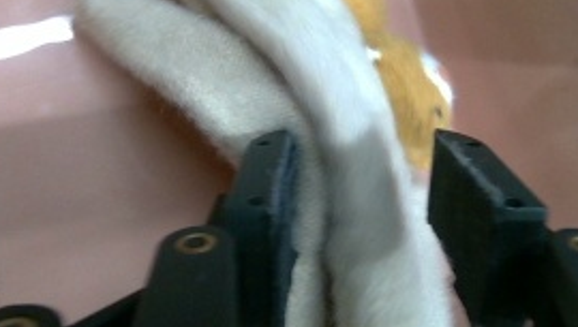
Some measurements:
Question: Estimate the distance between the camera and pixel (180, 41).
Answer: 0.100 metres

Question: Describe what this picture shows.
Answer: A close-up of black gripper fingers around a fuzzy, pale fabric item, with a yellow-brown object behind it and a shiny pinkish-brown surface in the background.

Question: For pixel (46, 122) and the point at pixel (245, 52), which is farther from the camera?
Answer: pixel (46, 122)

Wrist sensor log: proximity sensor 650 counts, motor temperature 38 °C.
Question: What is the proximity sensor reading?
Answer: 650 counts

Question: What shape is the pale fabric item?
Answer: Long, with folded strips

Question: how far pixel (95, 248) from pixel (144, 1)
Answer: 0.076 metres

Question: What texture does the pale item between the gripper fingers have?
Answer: Soft and fuzzy

Question: Find the distance between the point at pixel (245, 52) and pixel (480, 92).
Answer: 0.119 metres

